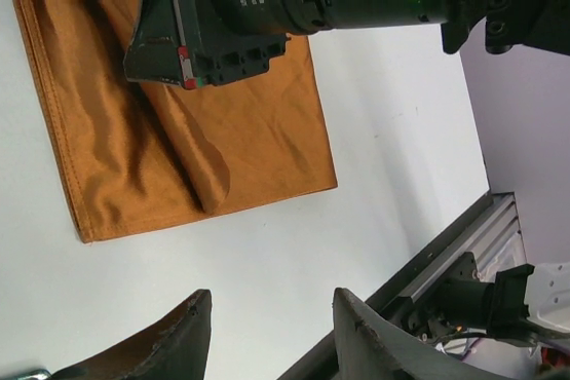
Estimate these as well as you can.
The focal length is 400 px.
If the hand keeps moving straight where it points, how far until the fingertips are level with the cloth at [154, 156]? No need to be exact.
~0.16 m
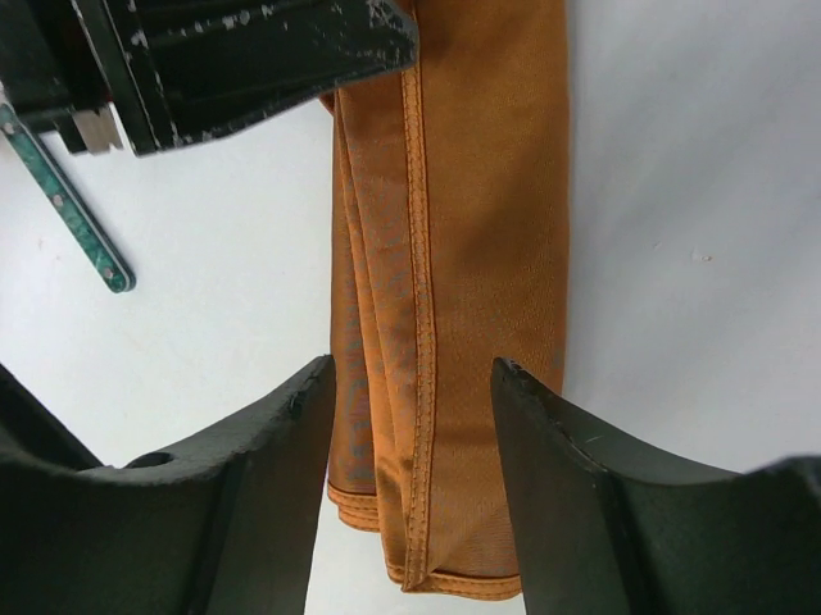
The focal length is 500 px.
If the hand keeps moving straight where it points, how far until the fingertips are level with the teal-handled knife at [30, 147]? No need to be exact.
~0.15 m
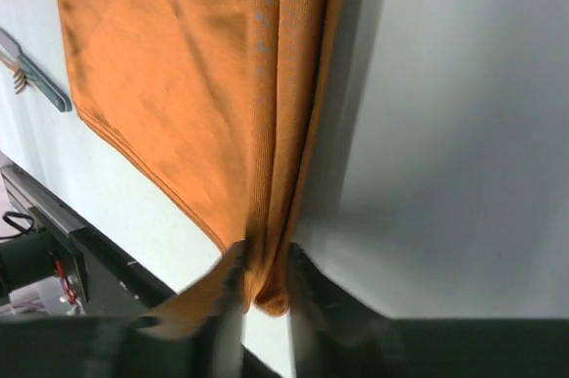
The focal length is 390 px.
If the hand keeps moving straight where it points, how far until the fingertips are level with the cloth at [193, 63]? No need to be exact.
~0.08 m
